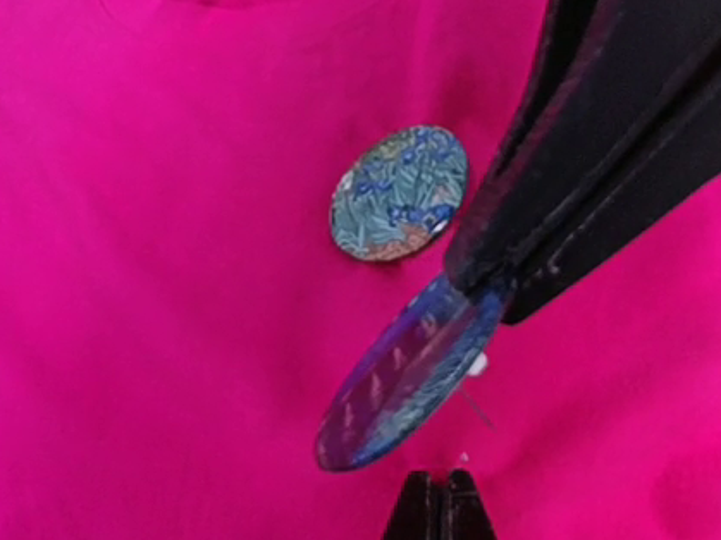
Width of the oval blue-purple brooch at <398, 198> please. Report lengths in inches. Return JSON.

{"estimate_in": 1.8}

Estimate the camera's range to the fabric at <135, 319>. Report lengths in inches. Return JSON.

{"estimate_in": 6.2}

